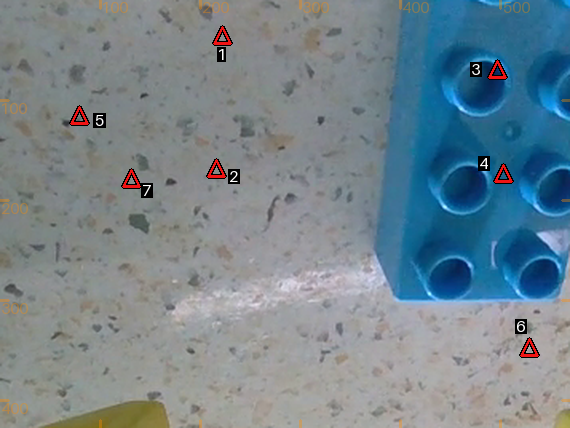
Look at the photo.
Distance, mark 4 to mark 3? About 1.8 cm.
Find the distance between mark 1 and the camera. About 10.8 cm.
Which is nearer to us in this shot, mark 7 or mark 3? Mark 3.
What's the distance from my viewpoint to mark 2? About 11.7 cm.
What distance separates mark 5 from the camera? About 11.2 cm.
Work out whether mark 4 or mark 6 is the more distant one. Mark 6.
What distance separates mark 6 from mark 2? About 8.1 cm.
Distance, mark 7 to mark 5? About 1.4 cm.
